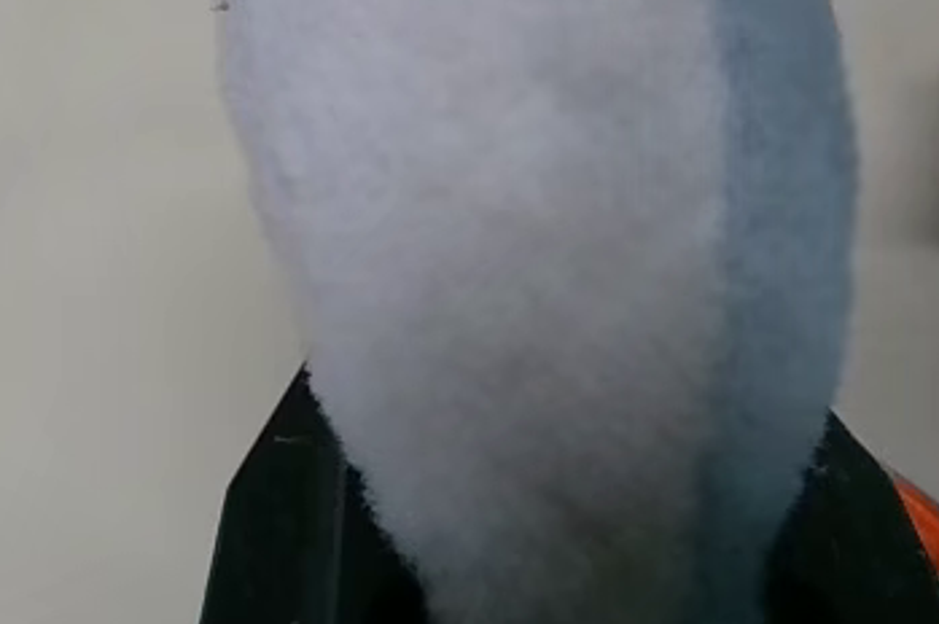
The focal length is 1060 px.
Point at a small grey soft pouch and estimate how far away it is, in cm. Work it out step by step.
Location: (501, 117)
Edges: (273, 249), (845, 95)
Size in the image = sqrt((845 - 273)**2 + (249 - 95)**2) = 592 px
Physical size ~ 3.4 cm
Distance = focal length * physical size / size in the image = 1060 * 3.4 / 592 = 6.1 cm
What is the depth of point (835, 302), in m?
0.061
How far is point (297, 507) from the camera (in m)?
0.062
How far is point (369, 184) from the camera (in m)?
0.060
